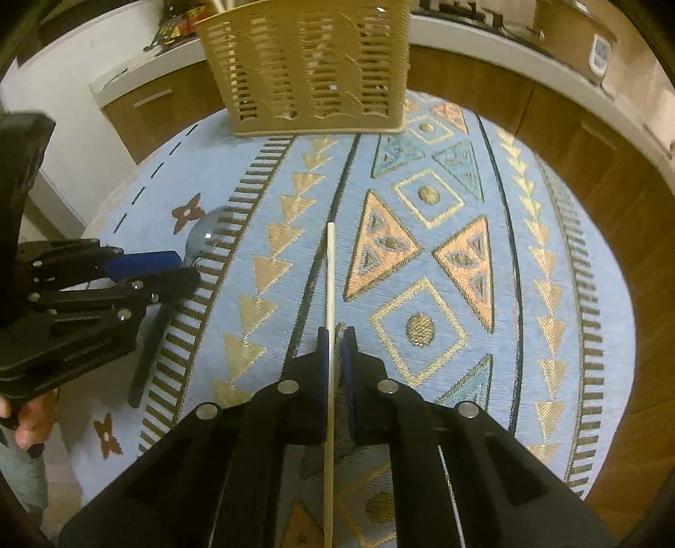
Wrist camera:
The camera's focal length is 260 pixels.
### Distance, the pale thin chopstick located at (x=330, y=274) to the spot at (x=151, y=202)? In metres, please. Leave out the unit.
0.209

